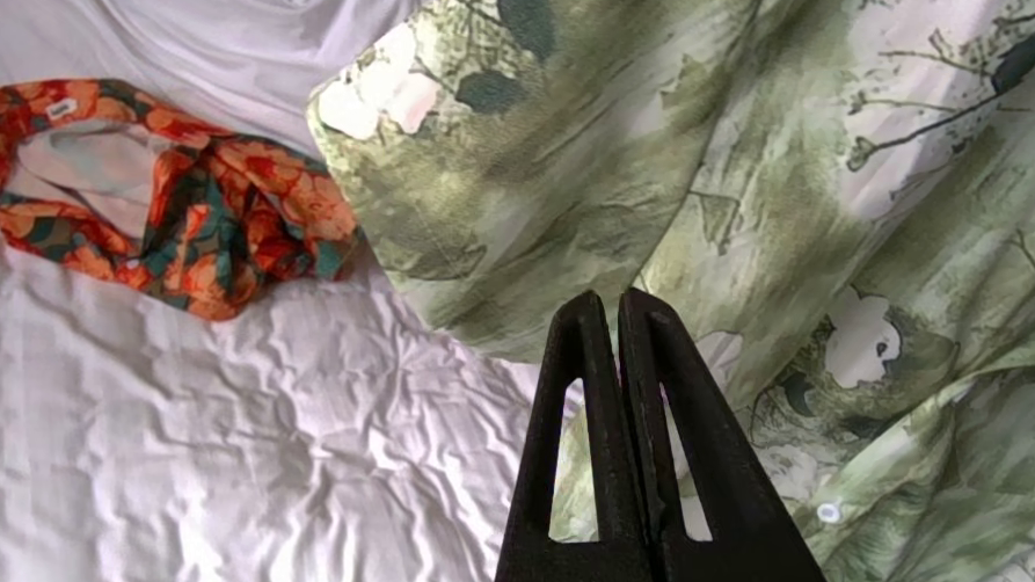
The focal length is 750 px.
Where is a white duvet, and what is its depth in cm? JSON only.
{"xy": [155, 511], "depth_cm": 64.7}
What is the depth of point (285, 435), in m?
0.735
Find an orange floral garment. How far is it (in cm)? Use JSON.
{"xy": [248, 227], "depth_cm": 80.5}
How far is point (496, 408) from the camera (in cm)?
81.9
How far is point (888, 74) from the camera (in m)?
0.218
